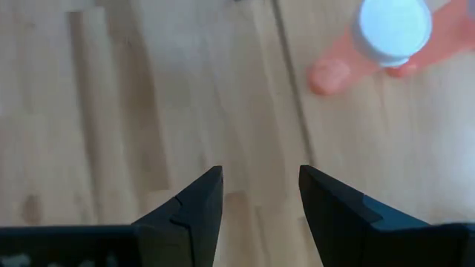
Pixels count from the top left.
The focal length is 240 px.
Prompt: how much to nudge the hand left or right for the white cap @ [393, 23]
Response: Right: 4.1cm

